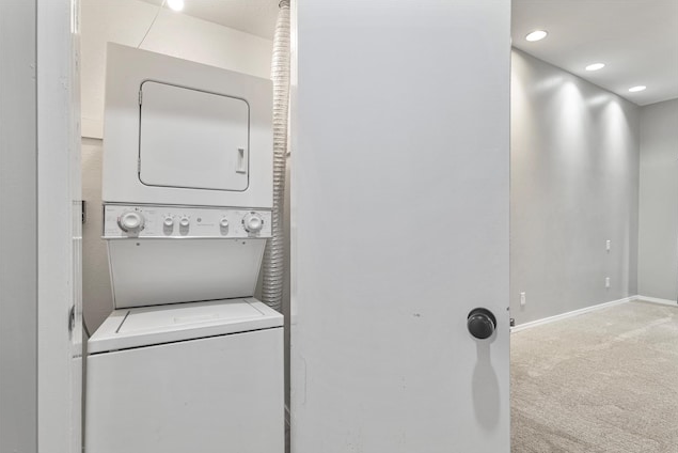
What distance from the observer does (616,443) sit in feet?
5.42

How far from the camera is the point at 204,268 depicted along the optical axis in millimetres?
1356

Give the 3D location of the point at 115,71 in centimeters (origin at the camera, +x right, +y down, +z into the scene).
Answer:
(-83, -58, 116)

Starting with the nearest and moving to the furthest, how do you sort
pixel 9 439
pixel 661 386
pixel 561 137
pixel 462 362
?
pixel 9 439 → pixel 462 362 → pixel 661 386 → pixel 561 137

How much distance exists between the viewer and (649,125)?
4.69m

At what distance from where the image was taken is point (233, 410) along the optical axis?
1099mm

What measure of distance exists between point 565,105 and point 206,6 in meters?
3.85

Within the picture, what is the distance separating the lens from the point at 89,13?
61.0 inches

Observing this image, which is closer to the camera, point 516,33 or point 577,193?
point 516,33

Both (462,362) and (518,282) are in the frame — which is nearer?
(462,362)

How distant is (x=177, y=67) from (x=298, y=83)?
2.11 ft

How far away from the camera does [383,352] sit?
94 cm

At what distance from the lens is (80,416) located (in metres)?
0.90

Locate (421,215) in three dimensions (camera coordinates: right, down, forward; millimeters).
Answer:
(238, -32, 911)

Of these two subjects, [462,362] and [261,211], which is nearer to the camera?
[462,362]

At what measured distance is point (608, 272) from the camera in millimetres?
4286

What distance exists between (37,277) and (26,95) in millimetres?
373

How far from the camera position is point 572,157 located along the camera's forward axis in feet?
12.2

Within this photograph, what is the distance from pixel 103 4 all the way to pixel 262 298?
5.53 feet

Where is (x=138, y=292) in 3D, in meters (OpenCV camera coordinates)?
(-0.82, 0.27, 1.28)

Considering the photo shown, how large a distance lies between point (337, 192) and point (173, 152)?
74 centimetres

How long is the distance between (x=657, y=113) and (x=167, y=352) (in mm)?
6689

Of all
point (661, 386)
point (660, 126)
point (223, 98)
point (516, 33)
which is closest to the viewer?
point (223, 98)
